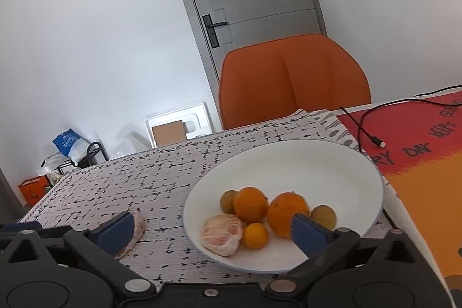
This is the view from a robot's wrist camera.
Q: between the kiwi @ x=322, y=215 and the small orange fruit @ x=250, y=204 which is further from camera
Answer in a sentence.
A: Between the small orange fruit @ x=250, y=204 and the kiwi @ x=322, y=215, the one that lies farther from the camera is the small orange fruit.
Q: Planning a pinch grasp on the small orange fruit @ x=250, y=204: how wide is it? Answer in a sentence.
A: The real-world width of the small orange fruit @ x=250, y=204 is close to 0.038 m.
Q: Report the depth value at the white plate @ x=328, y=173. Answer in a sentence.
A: The camera is separated from the white plate @ x=328, y=173 by 0.271 m.
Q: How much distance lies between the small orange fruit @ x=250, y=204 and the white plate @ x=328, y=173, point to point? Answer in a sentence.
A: Taking depth into account, the small orange fruit @ x=250, y=204 and the white plate @ x=328, y=173 are 0.109 m apart.
